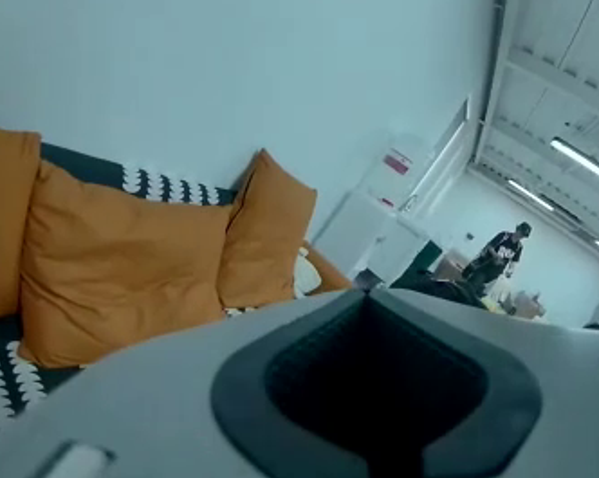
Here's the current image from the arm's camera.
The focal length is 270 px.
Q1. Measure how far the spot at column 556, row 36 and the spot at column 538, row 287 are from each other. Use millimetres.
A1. Estimated: 5901 mm.

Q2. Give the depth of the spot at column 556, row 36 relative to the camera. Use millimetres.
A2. Depth: 1297 mm.

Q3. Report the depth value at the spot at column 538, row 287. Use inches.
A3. 200.0 in or so.

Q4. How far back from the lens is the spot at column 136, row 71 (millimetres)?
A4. About 542 mm from the camera.

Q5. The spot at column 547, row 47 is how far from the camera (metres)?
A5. Roughly 1.496 m.

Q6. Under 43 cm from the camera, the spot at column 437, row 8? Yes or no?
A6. No

